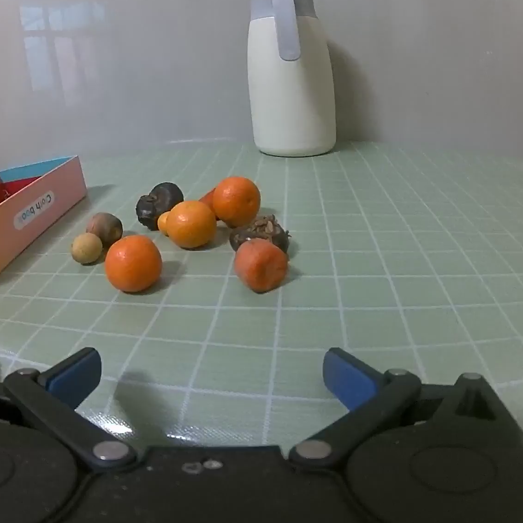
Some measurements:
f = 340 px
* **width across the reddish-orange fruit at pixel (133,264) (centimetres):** 4.0
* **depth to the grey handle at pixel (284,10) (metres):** 0.330
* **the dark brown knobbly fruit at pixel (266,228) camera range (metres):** 0.240
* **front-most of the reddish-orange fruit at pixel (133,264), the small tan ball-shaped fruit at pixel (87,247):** reddish-orange fruit
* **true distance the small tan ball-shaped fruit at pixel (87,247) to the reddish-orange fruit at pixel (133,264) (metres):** 0.074
